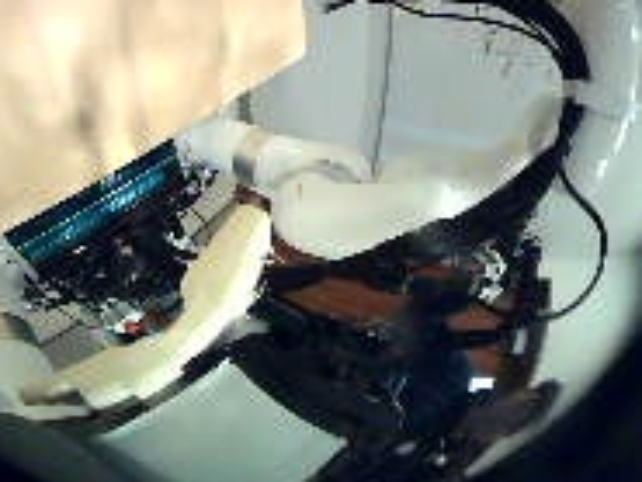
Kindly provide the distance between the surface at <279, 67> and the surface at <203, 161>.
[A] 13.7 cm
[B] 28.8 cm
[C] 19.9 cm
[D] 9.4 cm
[B]

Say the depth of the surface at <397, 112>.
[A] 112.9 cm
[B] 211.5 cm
[A]

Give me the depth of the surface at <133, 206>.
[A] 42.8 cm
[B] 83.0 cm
[A]

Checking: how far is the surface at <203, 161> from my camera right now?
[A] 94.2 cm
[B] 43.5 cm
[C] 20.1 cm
[B]

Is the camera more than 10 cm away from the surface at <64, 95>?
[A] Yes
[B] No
[A]

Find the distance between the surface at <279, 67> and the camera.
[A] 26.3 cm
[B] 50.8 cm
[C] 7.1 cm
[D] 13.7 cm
[B]

